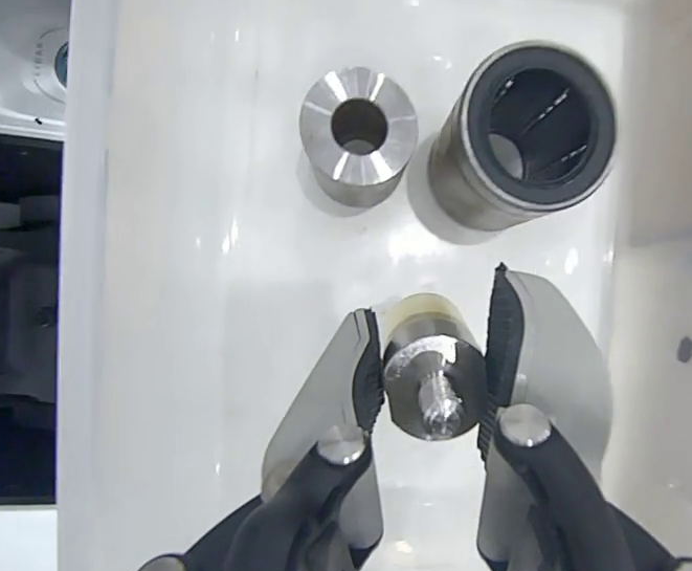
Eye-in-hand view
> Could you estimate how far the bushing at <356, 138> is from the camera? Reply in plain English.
The depth is 18 centimeters.
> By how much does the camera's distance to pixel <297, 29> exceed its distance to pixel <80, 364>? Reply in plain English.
Around 9 centimeters deeper.
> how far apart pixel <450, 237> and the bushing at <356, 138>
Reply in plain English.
Roughly 6 centimeters in a straight line.
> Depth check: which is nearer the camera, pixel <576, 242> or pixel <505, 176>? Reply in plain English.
Closer: pixel <505, 176>
